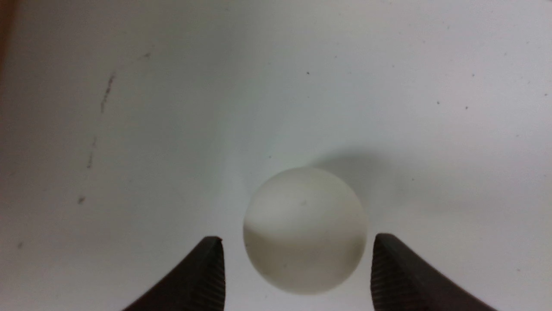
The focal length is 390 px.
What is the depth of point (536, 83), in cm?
14.5
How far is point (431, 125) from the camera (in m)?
0.146
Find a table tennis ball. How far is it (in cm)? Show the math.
Location: (305, 221)
Endpoints: (300, 293), (309, 167)
Size in the image = √((309 - 300)² + (293 - 167)²) = 126 px
Real size ≈ 3.8 cm
Distance = focal length · real size / size in the image = 390 · 3.8 / 126 = 11.8 cm
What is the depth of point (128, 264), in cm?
14.8
